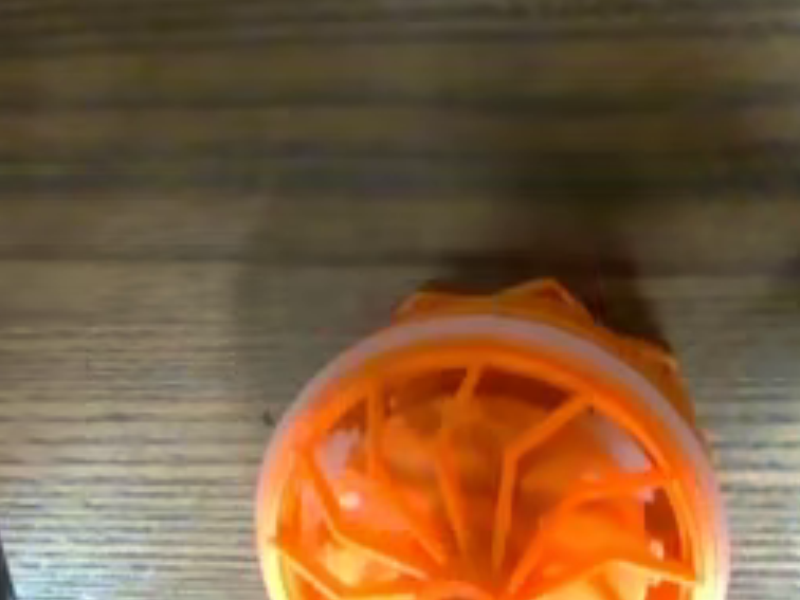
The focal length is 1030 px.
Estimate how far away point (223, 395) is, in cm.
14.1
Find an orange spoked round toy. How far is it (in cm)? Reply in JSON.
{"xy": [496, 566], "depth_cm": 10.3}
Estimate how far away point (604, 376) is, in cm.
10.7
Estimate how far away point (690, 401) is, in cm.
12.5
